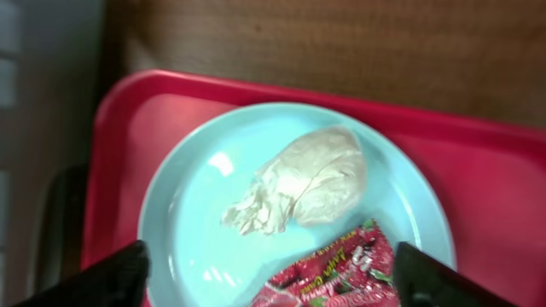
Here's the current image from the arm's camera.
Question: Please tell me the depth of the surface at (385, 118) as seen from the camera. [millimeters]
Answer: 151 millimeters

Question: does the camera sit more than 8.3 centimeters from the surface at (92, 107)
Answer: Yes

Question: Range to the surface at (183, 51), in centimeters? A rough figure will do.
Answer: 19 centimeters

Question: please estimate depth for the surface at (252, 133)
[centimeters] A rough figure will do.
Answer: 17 centimeters

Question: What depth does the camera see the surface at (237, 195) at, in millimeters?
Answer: 177 millimeters

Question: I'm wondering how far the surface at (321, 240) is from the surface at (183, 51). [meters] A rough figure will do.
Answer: 0.15 meters

